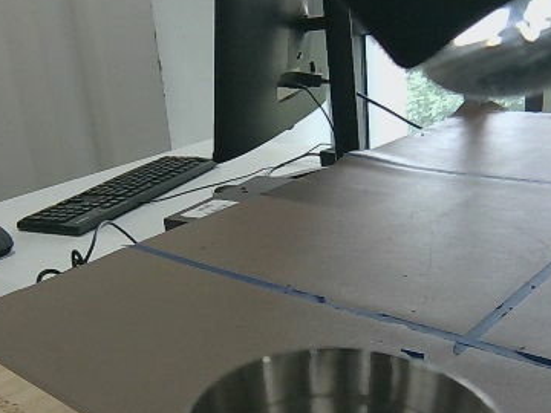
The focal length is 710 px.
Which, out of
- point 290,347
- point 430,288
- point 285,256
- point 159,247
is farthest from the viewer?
point 159,247

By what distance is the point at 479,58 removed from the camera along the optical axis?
115 millimetres

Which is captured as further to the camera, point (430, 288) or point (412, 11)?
point (430, 288)

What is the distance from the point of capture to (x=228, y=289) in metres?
0.644

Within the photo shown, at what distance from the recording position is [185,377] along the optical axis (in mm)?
502

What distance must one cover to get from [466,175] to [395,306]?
0.400m

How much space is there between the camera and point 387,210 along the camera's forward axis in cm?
82.2

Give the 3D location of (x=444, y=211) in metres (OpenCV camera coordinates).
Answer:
(0.189, 0.006, 0.800)

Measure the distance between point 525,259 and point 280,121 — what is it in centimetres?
55.6

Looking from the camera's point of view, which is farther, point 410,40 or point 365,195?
point 365,195

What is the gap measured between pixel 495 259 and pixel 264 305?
0.223 m

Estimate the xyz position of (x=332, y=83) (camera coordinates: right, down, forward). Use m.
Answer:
(0.091, -0.194, 1.145)

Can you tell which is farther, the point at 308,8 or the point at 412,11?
the point at 308,8

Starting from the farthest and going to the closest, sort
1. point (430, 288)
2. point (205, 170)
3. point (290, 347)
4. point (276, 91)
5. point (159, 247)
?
point (205, 170) > point (276, 91) > point (159, 247) > point (430, 288) > point (290, 347)

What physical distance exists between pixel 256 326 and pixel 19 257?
62.3 cm

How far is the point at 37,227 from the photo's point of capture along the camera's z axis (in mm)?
1186

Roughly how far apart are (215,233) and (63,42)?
198.7 cm

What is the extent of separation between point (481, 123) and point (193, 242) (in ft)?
2.160

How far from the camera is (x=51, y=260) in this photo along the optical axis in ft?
3.425

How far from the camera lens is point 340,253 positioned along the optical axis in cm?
70.8

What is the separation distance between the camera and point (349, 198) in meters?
0.879

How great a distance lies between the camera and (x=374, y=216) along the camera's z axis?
0.808 m

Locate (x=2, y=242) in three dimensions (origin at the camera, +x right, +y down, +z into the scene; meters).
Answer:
(-0.421, 0.056, 1.095)
